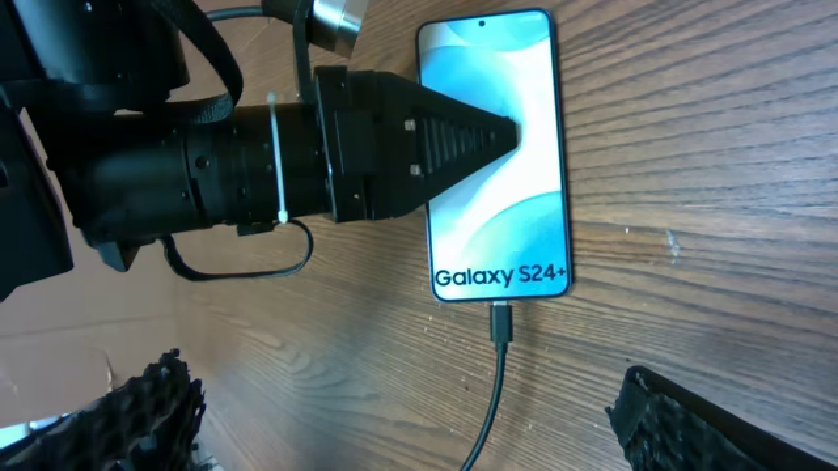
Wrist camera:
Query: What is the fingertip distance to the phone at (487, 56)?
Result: ~19.5 cm
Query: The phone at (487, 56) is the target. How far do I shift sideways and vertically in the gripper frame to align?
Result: 3.9 cm right, 6.3 cm up
